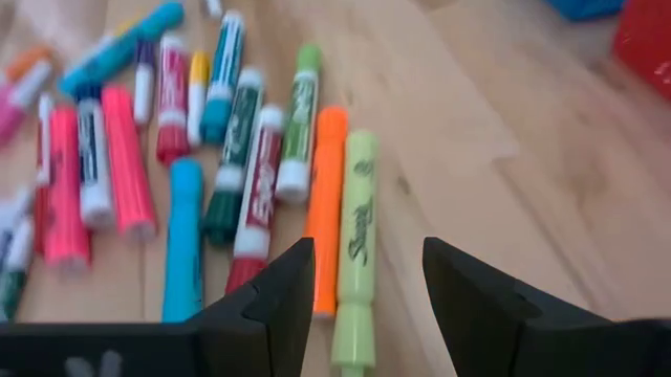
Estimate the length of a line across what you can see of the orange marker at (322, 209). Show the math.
True size: about 1.6 cm
Endpoints: (308, 209), (339, 211)
Apparent size = sqrt((339 - 308)^2 + (211 - 209)^2) = 31 px
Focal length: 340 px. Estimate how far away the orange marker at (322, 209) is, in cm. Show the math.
Distance = focal length * true size / apparent size = 340 * 1.6 / 31 = 17.5 cm
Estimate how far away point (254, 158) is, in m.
0.187
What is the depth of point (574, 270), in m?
0.159
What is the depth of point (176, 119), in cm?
21.2
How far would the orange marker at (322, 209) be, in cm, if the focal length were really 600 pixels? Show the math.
Distance = focal length * true size / apparent size = 600 * 1.6 / 31 = 31.0 cm
